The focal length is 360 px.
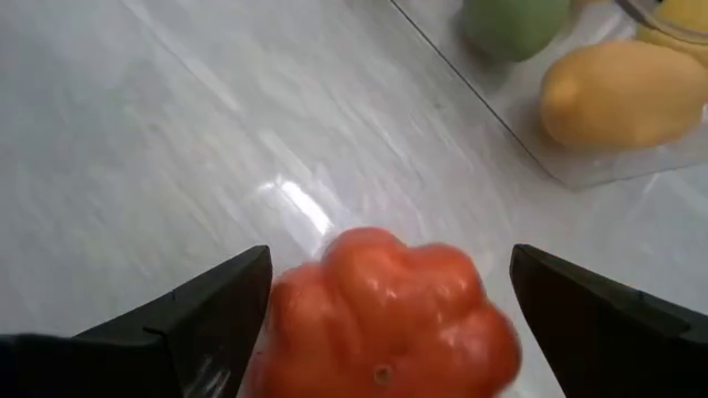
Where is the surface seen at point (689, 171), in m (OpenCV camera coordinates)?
(0.197, -0.018, 0.210)

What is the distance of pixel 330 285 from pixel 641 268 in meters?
0.18

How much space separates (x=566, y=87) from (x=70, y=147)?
0.731 ft

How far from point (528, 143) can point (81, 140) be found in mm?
221

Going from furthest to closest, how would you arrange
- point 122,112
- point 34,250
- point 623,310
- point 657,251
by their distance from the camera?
point 657,251
point 122,112
point 34,250
point 623,310

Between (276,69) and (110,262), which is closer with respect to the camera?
(110,262)

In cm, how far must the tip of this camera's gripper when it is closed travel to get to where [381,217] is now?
6.4

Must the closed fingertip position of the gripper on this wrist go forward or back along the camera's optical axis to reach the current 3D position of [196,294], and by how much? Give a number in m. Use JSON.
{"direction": "back", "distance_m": 0.036}

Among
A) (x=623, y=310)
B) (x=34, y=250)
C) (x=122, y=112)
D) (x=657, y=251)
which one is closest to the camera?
(x=623, y=310)

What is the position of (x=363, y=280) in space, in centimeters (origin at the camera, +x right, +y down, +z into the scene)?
(0.1, 2.1, 9.7)

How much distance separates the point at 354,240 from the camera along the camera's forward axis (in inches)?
4.20

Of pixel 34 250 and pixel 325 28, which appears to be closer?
pixel 34 250

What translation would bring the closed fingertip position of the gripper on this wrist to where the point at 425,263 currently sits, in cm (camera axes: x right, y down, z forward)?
(0.9, -0.1, -0.6)

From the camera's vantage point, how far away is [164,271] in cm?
15.0

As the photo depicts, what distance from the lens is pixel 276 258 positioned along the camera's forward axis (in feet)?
0.52

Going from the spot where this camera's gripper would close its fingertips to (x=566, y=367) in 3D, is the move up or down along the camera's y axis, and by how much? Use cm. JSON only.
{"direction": "down", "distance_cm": 2.0}

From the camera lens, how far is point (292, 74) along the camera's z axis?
0.608 feet

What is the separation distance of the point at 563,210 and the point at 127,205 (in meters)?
0.21

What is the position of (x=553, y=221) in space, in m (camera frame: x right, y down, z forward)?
(0.103, 0.010, 0.187)

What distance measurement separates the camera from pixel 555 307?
8.5 cm

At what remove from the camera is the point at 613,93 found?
15.1cm

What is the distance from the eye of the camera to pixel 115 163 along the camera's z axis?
0.16 m

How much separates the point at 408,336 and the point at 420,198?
0.10 meters

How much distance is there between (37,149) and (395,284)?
16.8cm

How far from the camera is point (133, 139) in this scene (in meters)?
0.16

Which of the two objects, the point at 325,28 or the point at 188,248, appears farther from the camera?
the point at 325,28

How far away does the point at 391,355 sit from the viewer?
0.304ft
